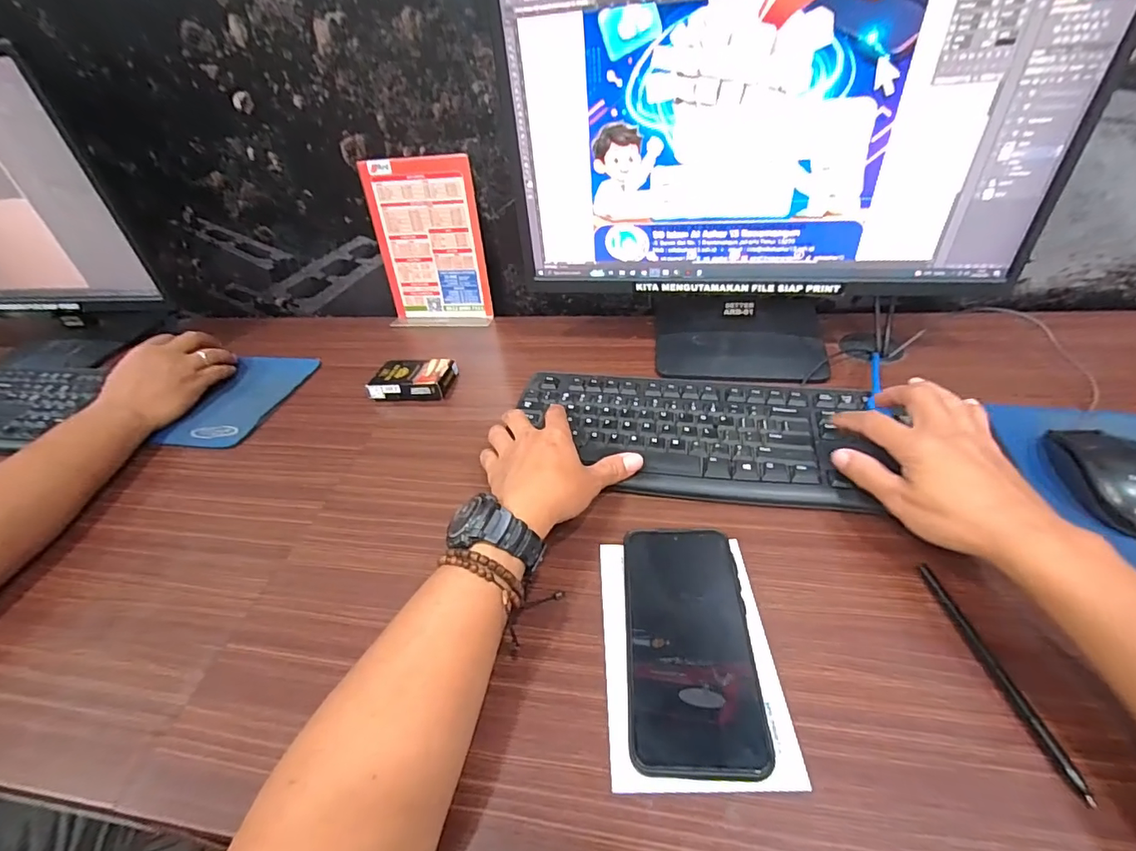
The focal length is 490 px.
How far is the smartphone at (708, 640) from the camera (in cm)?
32.9
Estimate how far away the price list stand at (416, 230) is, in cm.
66.8
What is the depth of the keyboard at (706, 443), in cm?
47.5
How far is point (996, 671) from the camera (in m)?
0.298
